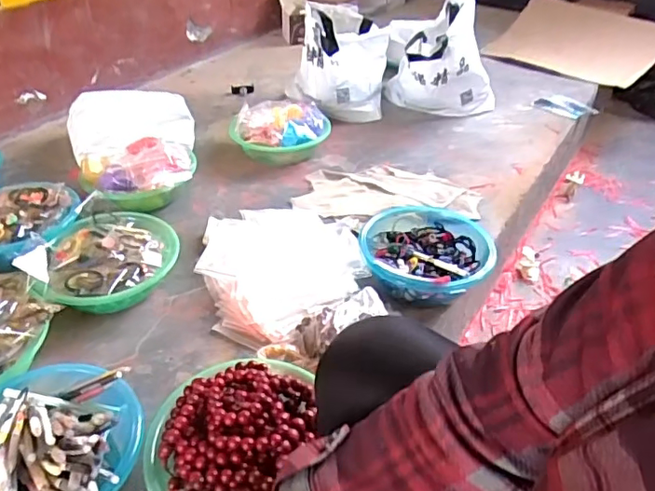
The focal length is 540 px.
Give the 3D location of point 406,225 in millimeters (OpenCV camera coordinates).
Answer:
(148, -37, 1035)

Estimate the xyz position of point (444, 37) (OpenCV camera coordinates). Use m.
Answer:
(0.280, -0.500, 1.318)

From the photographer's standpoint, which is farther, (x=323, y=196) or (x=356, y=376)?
(x=323, y=196)

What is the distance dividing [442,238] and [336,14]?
824mm

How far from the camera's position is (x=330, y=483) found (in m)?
0.39

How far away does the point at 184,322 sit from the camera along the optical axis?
34.16 inches

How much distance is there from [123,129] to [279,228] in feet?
2.19

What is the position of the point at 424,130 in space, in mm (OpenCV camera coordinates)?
(259, -309, 1474)

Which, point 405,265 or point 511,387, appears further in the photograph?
point 405,265

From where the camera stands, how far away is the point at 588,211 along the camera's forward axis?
1.50 m

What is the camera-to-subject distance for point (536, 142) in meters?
1.41

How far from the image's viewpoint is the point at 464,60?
140.7 cm

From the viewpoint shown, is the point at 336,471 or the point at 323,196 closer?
the point at 336,471

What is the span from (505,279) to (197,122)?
2.938 ft

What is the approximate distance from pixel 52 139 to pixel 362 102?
833 millimetres

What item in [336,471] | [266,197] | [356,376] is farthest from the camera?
[266,197]

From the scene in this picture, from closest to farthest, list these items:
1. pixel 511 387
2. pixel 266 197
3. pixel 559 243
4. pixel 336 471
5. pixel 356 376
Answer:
pixel 511 387, pixel 336 471, pixel 356 376, pixel 266 197, pixel 559 243

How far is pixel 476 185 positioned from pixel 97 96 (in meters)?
1.02

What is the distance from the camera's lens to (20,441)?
23.84 inches

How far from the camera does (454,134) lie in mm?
1448

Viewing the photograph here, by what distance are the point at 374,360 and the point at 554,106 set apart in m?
1.34

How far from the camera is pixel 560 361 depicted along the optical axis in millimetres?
286

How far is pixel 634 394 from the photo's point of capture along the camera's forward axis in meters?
0.23
